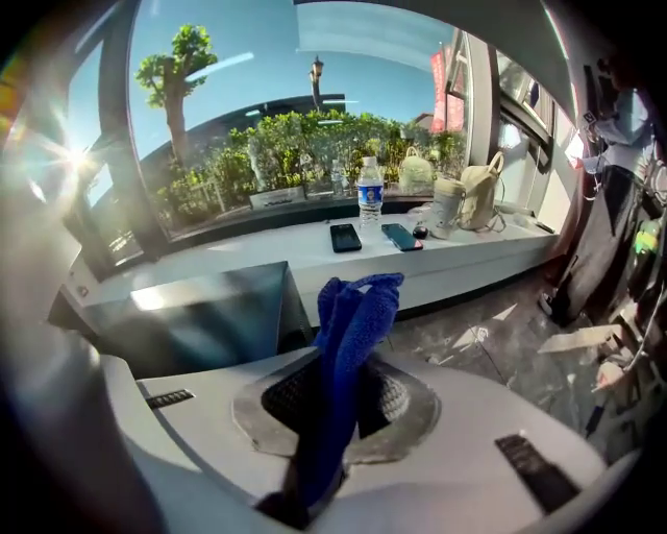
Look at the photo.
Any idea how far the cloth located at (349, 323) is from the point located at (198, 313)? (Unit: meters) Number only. 0.205
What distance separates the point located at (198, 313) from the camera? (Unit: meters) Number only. 0.164
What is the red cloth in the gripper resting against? The cloth in the gripper is blue, not red.
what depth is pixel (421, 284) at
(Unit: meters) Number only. 0.524
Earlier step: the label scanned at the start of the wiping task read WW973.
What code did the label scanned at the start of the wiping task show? WW973
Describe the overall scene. A gripper holds a piece of fabric in a bright room with large windows and a white ledge. On the ledge are a plastic bottle, two phones, a cup and a pale bag, with hedges and a tree visible outside. A person stands on the right near some clutter on the grey floor.
